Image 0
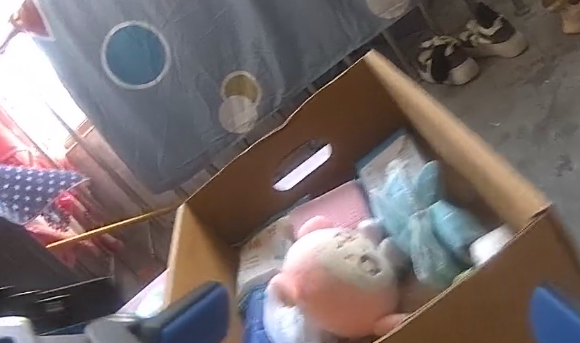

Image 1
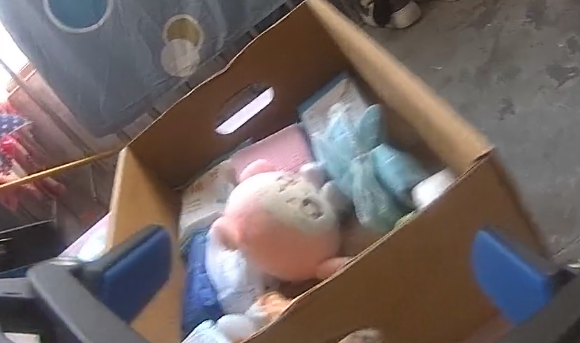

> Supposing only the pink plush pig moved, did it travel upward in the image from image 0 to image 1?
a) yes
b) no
a
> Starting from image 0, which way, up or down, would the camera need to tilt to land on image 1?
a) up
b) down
b
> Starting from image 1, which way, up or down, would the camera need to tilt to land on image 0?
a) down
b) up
b
